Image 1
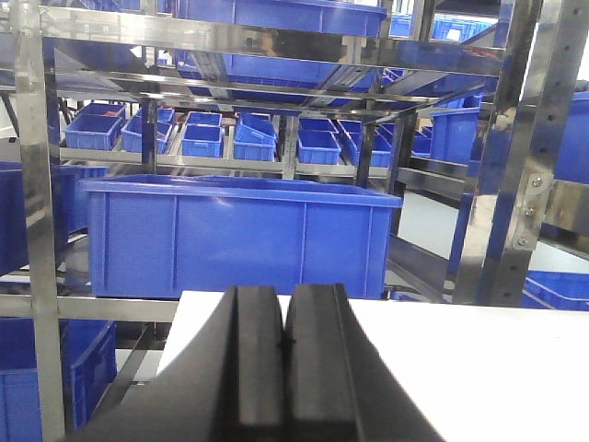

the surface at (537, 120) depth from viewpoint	69.1 cm
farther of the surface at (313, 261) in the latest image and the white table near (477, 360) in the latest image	The surface at (313, 261) in the latest image
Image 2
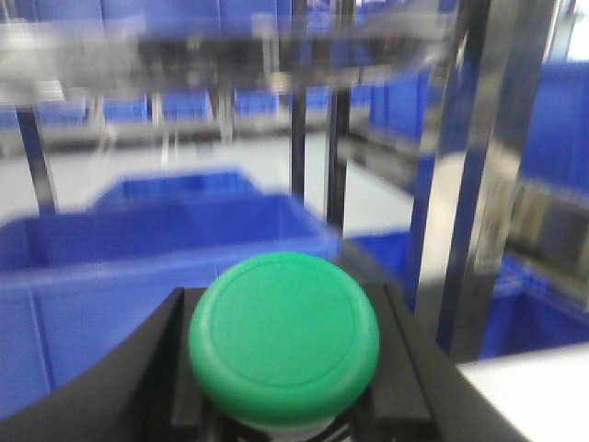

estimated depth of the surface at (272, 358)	8.1 cm
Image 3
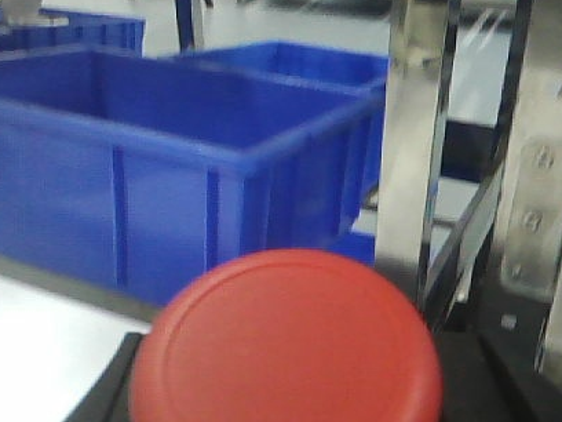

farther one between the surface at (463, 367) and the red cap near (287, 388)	The surface at (463, 367)
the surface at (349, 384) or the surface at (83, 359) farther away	The surface at (83, 359)
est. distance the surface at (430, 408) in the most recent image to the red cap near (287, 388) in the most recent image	1.8 cm
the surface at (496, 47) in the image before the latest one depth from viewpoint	50.6 cm
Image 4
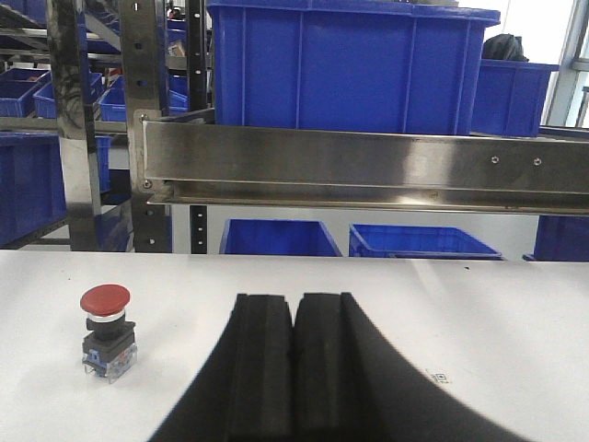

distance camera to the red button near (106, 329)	37.8 cm
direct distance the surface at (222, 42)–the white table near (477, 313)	42.9 cm
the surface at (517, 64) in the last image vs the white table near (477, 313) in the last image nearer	The white table near (477, 313) in the last image
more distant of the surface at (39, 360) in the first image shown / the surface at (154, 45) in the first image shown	The surface at (39, 360) in the first image shown
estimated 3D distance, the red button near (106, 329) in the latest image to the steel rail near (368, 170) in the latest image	35.0 cm
